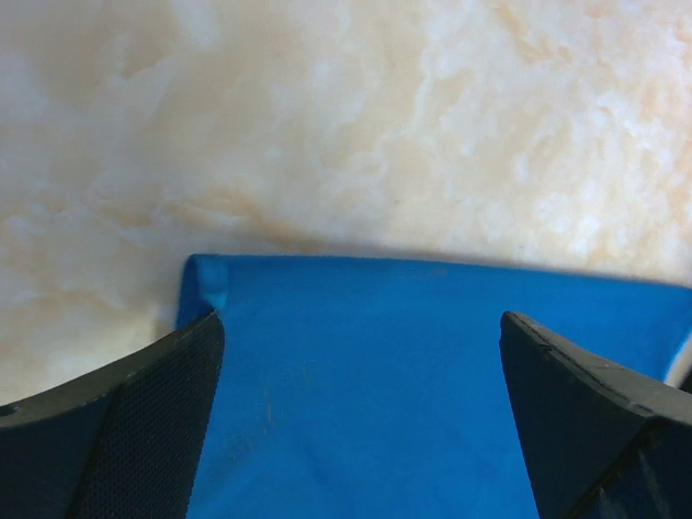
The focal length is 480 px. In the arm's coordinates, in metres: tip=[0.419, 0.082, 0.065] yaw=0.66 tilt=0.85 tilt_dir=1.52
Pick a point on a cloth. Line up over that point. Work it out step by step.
Cloth: pixel (362, 432)
Where the gripper would land: (292, 288)
Offset right in the image ~ 0.038 m
Offset up in the image ~ -0.081 m
Image right, in the arm's axes = (cos(yaw), sin(yaw)) = (cos(0.66), sin(0.66)) = (0.790, 0.613)
Image up, in the arm's axes = (-sin(yaw), cos(yaw)) = (-0.613, 0.790)
Move = offset right * image right + offset up * image up = 0.038 * (0.790, 0.613) + (-0.081) * (-0.613, 0.790) = (0.080, -0.041) m
Target = tip + move = (0.419, 0.082) + (0.080, -0.041) = (0.499, 0.041) m
Length of the move = sqrt(0.080**2 + (-0.041)**2) = 0.090 m
Lined up to begin with (within 0.02 m)? 0.090 >= 0.02, so no
